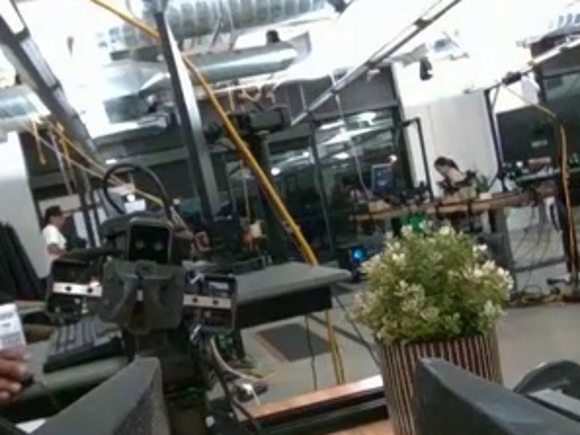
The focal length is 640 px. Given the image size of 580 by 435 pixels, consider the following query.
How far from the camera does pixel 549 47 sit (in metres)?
5.510

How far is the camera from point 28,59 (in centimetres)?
361.9

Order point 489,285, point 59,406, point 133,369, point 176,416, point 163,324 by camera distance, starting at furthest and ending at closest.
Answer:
point 59,406, point 176,416, point 489,285, point 163,324, point 133,369

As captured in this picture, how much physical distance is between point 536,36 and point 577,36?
33.7 centimetres

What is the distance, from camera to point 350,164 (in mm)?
5372

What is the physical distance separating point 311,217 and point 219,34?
1608 millimetres

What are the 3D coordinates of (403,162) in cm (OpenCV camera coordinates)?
(90.9, -43.4, 533.4)

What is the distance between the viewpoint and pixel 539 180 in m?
4.492

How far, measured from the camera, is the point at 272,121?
1.579 metres

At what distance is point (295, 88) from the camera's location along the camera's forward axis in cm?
544.9

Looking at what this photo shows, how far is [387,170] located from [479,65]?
115.3 cm

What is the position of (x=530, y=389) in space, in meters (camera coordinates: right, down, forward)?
(0.270, 0.195, 0.723)

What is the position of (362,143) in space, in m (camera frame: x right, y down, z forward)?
(0.582, -0.603, 5.401)

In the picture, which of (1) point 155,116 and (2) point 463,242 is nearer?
(2) point 463,242

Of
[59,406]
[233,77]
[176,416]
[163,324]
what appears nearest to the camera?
[163,324]

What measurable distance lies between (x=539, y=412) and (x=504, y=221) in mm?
5059

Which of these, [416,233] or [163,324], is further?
[416,233]

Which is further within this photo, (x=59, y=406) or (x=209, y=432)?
(x=59, y=406)

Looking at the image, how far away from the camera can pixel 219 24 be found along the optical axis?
4688 mm

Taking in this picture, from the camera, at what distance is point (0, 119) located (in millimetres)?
4808

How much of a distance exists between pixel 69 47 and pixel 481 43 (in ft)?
10.771

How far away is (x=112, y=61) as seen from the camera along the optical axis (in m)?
4.824

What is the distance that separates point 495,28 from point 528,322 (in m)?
2.579
